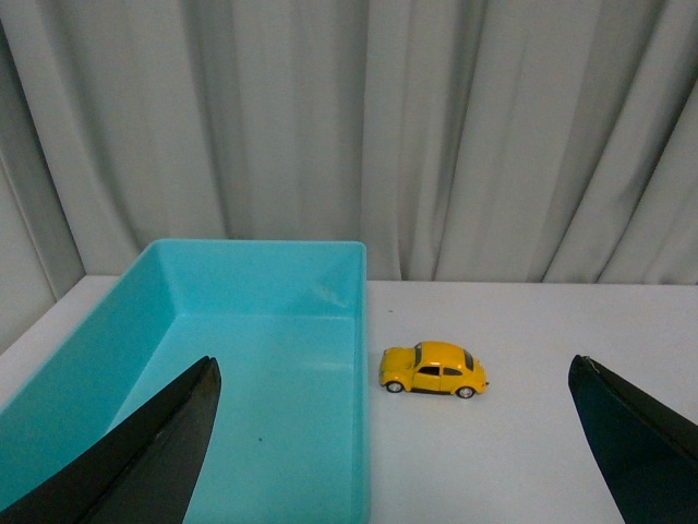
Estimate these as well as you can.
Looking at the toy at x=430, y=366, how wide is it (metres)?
approx. 0.05 m
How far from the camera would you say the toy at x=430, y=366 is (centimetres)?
approx. 40 cm
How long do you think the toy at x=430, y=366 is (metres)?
approx. 0.10 m
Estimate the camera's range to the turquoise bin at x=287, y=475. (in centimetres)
approx. 34 cm
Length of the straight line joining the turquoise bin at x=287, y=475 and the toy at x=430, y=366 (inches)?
approx. 6 in
